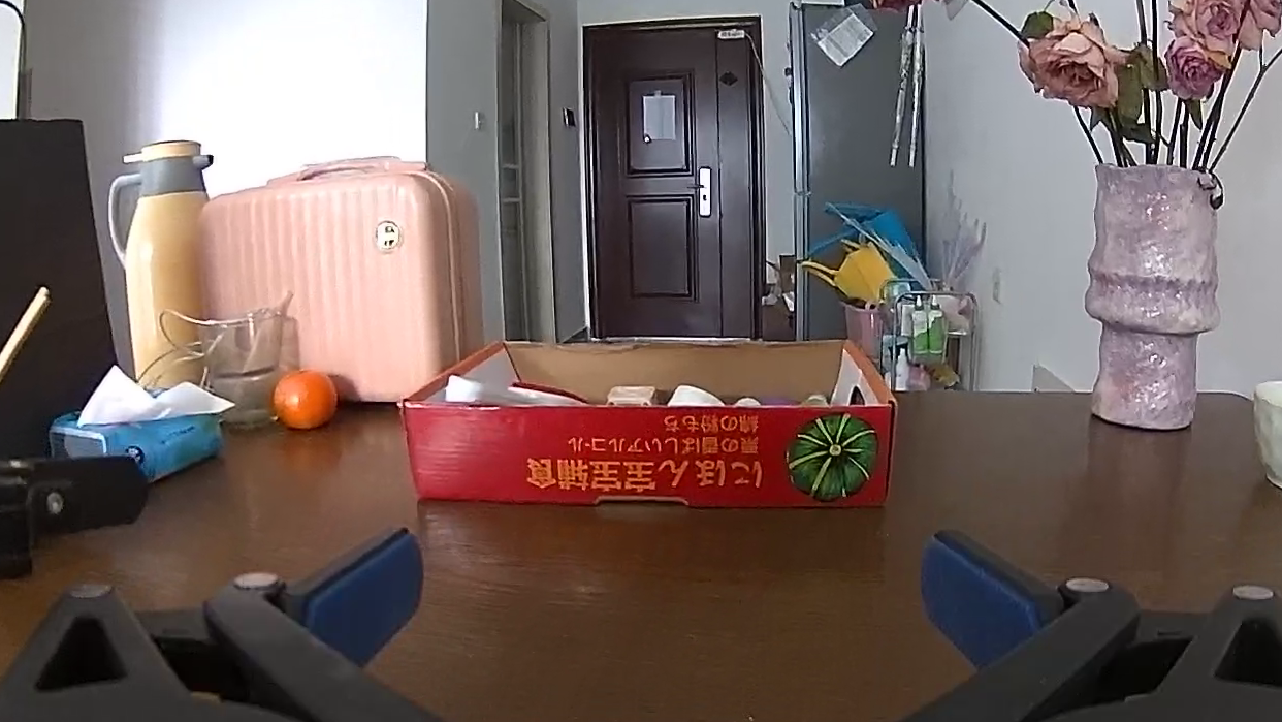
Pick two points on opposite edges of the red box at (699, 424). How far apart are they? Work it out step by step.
Actual size ~ 32.3 cm
Edges: (405, 424), (893, 424)
Size in pixels = 893 - 405 = 488 px
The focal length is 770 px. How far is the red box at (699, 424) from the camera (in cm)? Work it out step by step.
Distance from the camera = focal length * actual size / size in pixels = 770 * 32.3 / 488 = 51.0 cm
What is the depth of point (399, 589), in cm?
11.9
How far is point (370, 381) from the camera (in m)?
0.74
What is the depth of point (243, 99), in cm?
294.1
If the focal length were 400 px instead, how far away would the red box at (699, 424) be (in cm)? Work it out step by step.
Distance from the camera = focal length * actual size / size in pixels = 400 * 32.3 / 488 = 26.5 cm
